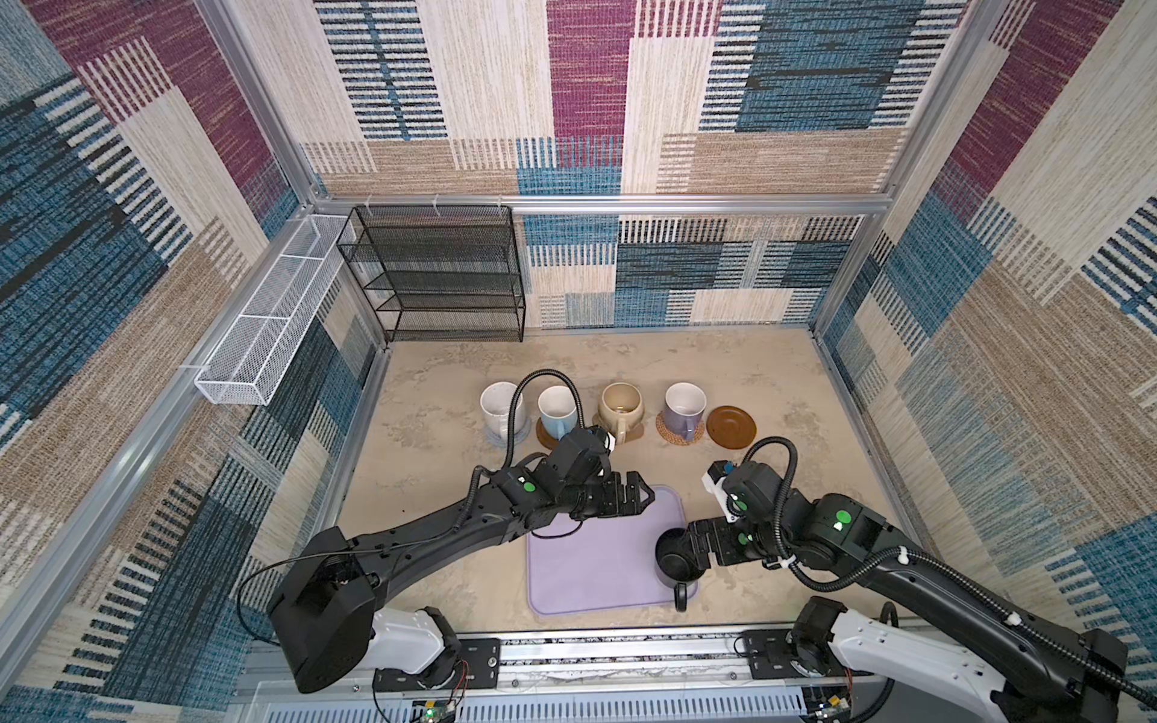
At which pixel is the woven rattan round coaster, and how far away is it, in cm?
(673, 437), 101.2 cm
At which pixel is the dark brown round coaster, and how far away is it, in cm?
(733, 428), 102.9 cm
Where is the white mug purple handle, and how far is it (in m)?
(684, 402), 1.015 m
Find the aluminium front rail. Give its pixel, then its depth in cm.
(669, 667), 74.9 cm
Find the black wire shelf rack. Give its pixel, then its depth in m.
(426, 273), 1.115 m
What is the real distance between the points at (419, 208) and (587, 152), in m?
0.358
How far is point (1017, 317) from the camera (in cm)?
69.3
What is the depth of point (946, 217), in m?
0.821
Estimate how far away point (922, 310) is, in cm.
88.9
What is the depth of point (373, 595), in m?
0.427
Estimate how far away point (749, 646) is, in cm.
75.9
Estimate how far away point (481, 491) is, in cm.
56.0
